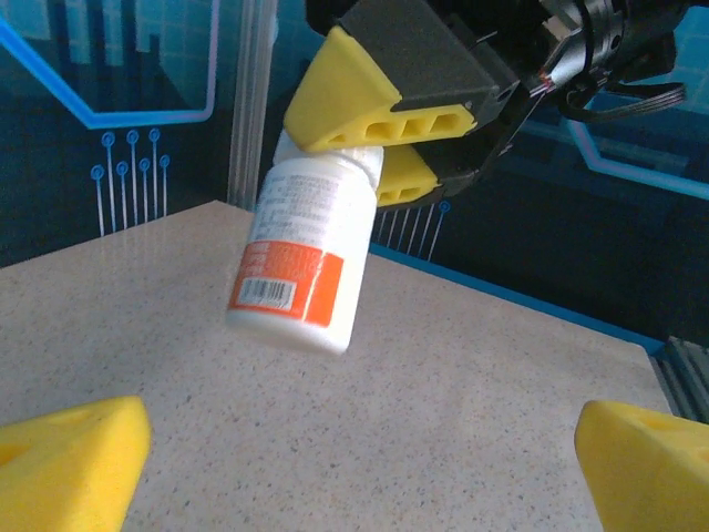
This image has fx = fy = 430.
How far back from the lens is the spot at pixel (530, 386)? 45 cm.
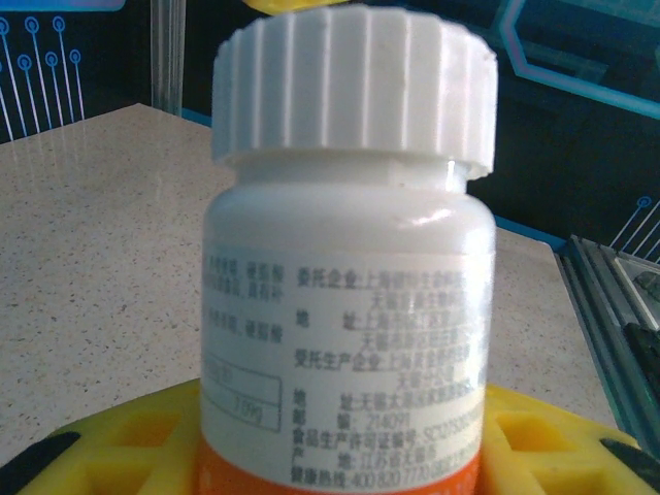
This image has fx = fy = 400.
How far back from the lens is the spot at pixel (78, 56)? 53 cm.
